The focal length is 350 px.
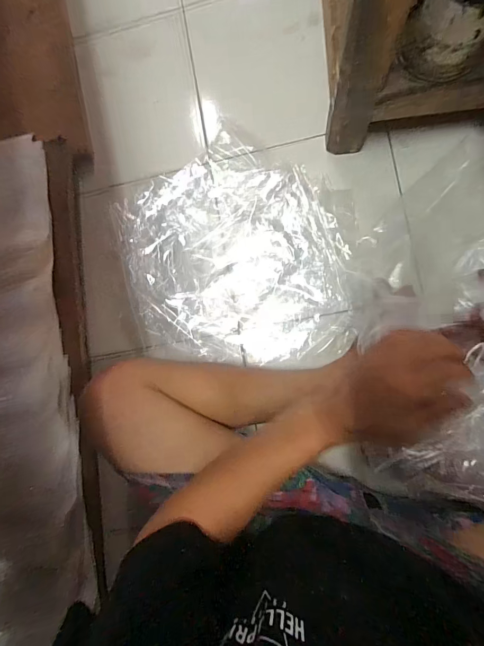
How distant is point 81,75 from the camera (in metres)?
0.636

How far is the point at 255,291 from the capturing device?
58.3 centimetres

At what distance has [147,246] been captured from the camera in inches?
23.20

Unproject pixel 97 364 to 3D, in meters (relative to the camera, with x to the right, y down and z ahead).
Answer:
(-0.257, 0.074, 0.621)

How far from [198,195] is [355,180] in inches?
10.22

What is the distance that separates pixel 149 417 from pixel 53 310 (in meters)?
0.272

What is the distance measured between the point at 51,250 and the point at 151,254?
6.50 inches

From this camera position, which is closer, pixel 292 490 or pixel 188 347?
pixel 292 490

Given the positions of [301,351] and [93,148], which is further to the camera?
[93,148]

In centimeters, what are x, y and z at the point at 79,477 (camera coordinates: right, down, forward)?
(-26.5, 25.1, 57.1)

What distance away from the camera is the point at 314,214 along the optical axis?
56.2cm

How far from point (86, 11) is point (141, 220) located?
41.3cm

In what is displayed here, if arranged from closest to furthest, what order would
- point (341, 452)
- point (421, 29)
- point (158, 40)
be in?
point (421, 29) < point (341, 452) < point (158, 40)

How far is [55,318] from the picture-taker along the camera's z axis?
0.586m

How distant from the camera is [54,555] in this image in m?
0.534

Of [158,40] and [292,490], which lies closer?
[292,490]

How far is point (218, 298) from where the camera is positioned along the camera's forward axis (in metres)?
0.585

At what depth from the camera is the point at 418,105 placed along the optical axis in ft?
1.510

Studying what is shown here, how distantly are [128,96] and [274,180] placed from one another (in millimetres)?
318

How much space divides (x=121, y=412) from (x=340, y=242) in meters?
0.415

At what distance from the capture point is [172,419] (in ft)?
1.539

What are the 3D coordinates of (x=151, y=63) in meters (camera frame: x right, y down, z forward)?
(-0.163, -0.467, 0.633)

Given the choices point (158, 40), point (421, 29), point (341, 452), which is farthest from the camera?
point (158, 40)
